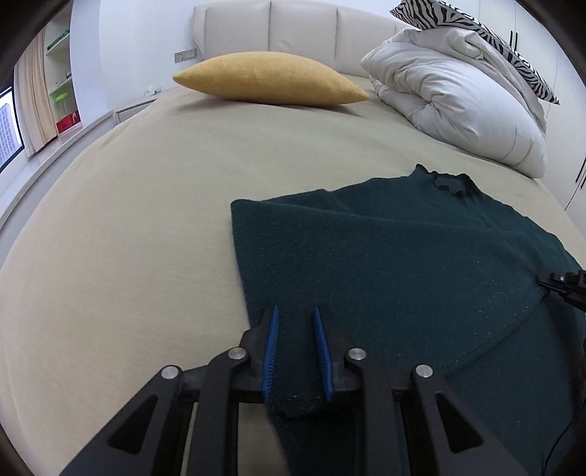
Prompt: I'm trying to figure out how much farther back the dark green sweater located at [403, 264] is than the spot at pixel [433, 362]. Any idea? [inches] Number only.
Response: 2

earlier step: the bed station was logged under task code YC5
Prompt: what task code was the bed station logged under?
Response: task code YC5

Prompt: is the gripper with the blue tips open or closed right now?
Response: open, tips apart

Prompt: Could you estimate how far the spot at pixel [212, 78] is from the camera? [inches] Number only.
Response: 14

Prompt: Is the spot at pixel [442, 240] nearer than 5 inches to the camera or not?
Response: no

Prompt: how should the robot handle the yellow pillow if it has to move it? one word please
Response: gently

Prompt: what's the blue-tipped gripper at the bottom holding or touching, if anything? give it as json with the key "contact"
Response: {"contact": "dark green fabric"}

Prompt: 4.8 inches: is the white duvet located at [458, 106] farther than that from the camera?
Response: yes

